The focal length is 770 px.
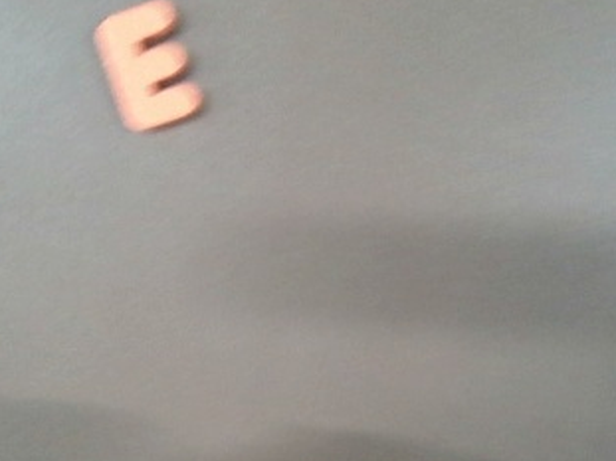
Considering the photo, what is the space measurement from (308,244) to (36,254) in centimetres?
8.1

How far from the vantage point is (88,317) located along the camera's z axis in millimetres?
228

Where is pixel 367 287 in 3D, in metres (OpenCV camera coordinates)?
(0.018, 0.017, 0.231)

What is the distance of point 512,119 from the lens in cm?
22.9

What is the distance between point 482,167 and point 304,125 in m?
0.054

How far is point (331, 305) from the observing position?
9.09 inches

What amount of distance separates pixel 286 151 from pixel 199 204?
1.18 inches

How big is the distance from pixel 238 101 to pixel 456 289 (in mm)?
85

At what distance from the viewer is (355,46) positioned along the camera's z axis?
22.5 centimetres

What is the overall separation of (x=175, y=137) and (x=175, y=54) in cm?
2.4

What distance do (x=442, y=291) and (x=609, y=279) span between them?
50 millimetres

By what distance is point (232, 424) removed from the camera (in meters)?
0.232

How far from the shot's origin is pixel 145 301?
0.228m

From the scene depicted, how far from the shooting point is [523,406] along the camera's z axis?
23.6 centimetres

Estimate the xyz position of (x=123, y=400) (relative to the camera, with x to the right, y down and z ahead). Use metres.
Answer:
(-0.057, 0.052, 0.230)

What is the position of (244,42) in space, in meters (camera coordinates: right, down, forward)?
(-0.018, -0.053, 0.224)

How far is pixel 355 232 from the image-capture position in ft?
0.753

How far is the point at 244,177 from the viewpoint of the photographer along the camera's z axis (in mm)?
227
